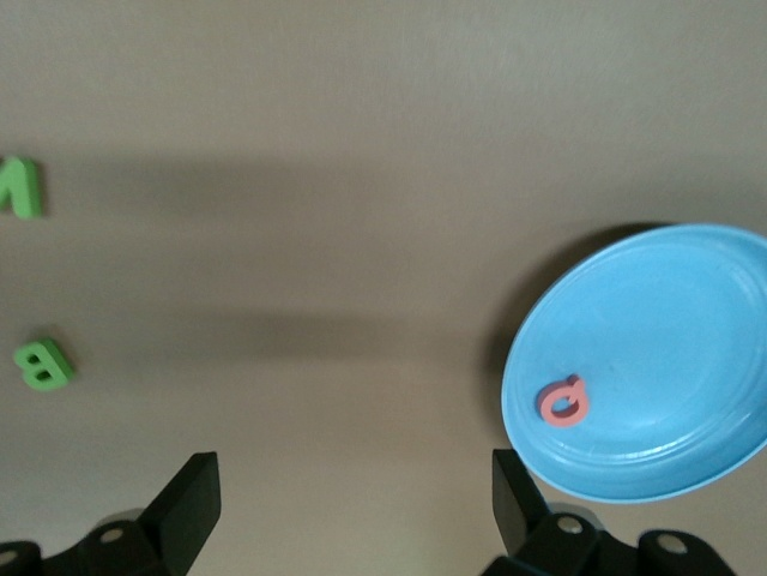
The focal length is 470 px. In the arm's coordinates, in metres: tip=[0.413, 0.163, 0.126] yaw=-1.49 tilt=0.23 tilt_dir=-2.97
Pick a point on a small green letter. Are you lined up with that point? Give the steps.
Small green letter: pixel (41, 360)
Where the gripper would land: (361, 312)
Offset right in the image ≈ -0.198 m
Offset up in the image ≈ -0.023 m
Image right, in the arm's axes = (cos(yaw), sin(yaw)) = (cos(-1.49), sin(-1.49)) = (0.081, -0.997)
Image up, in the arm's axes = (-sin(yaw), cos(yaw)) = (0.997, 0.081)
Move = offset right · image right + offset up · image up = -0.198 · (0.081, -0.997) + (-0.023) · (0.997, 0.081) = (-0.039, 0.196) m
Target = tip + move = (0.413, 0.163) + (-0.039, 0.196) = (0.374, 0.359) m
Distance to move = √((-0.039)² + 0.196²) = 0.200 m
Lined up (within 0.02 m)? 0.200 ≥ 0.02, so no
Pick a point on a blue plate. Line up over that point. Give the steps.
Blue plate: pixel (656, 321)
Where the gripper would land: (361, 312)
Offset right in the image ≈ 0.188 m
Offset up in the image ≈ -0.009 m
Image right, in the arm's axes = (cos(yaw), sin(yaw)) = (cos(-1.49), sin(-1.49)) = (0.081, -0.997)
Image up, in the arm's axes = (-sin(yaw), cos(yaw)) = (0.997, 0.081)
Move = offset right · image right + offset up · image up = 0.188 · (0.081, -0.997) + (-0.009) · (0.997, 0.081) = (0.006, -0.188) m
Target = tip + move = (0.413, 0.163) + (0.006, -0.188) = (0.419, -0.025) m
Distance to move = √(0.006² + (-0.188)²) = 0.188 m
Lined up before the move (within 0.02 m)? 0.188 ≥ 0.02, so no
